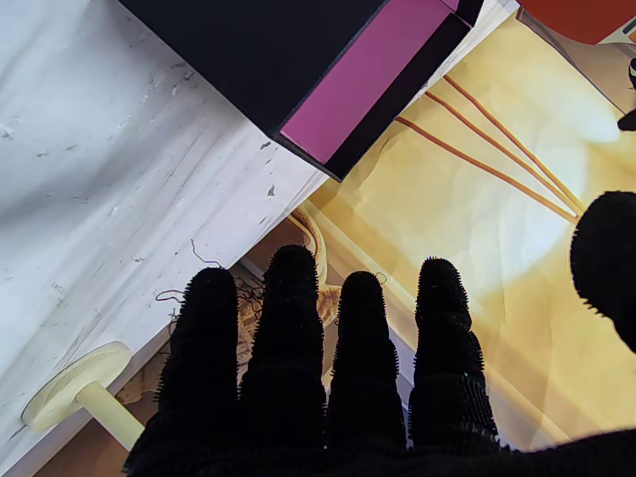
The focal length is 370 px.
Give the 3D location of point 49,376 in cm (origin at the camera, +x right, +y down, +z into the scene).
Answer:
(-20.4, 10.6, 30.5)

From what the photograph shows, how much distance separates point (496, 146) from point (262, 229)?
1.513ft

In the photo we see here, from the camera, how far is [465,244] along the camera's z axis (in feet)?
1.928

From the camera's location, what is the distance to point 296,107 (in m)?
0.113

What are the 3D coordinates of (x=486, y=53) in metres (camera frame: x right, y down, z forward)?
(0.346, -0.380, 0.731)

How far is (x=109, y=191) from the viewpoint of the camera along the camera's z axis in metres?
0.202

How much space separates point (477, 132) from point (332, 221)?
1.068 ft

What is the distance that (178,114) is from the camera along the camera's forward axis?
19.8 cm

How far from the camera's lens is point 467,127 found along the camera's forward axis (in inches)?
26.12

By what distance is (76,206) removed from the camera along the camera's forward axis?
0.629 ft

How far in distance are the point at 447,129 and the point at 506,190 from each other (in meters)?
0.154

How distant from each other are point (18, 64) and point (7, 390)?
9.60 inches

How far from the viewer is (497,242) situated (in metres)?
0.591

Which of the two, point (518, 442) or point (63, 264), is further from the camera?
point (518, 442)

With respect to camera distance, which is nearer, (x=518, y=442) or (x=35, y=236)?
(x=35, y=236)

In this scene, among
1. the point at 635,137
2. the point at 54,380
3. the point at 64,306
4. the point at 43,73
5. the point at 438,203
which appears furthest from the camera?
the point at 635,137

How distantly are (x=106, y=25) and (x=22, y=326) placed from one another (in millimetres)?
183

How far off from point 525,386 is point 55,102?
61.0 cm

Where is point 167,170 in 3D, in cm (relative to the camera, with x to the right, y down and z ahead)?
(-8.7, -4.0, 22.7)

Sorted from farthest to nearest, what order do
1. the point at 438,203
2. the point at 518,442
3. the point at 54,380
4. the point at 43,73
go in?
the point at 438,203 → the point at 518,442 → the point at 54,380 → the point at 43,73

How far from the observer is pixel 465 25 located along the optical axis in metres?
0.216

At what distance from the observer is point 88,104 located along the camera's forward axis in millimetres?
155

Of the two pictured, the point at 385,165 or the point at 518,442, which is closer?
the point at 518,442
